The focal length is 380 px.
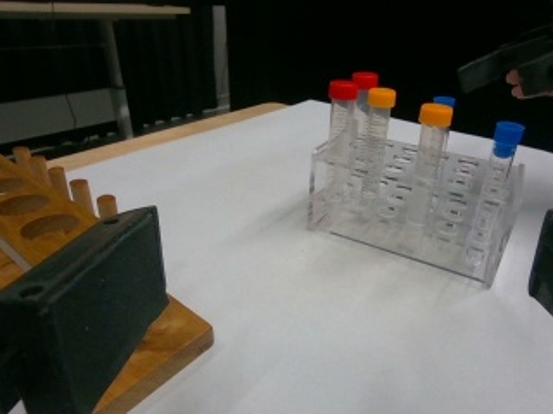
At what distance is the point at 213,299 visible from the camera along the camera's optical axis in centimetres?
25.7

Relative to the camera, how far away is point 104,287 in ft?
0.226

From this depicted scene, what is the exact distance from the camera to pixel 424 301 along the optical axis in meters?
0.252

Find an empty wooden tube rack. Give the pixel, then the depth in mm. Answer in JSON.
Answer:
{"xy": [23, 207], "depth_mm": 200}

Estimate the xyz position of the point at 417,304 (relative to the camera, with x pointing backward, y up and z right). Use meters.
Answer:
(-0.250, -0.067, 0.097)

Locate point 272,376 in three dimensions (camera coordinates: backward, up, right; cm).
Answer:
(-20.3, -9.2, -0.2)

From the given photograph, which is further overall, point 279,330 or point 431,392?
point 279,330

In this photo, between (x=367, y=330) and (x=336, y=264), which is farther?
(x=336, y=264)

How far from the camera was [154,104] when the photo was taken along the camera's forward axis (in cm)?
246.3

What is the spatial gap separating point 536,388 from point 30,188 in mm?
292

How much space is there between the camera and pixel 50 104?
5.340 ft

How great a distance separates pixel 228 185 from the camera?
40.8cm

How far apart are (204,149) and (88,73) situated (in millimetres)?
1885

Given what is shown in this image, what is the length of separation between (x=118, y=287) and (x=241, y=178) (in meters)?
0.356

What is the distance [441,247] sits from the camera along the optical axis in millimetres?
274

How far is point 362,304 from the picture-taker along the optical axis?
0.250 m

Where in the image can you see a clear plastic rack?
(464, 240)

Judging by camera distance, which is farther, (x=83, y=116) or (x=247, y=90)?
(x=83, y=116)

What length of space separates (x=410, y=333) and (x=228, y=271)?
13.4 centimetres
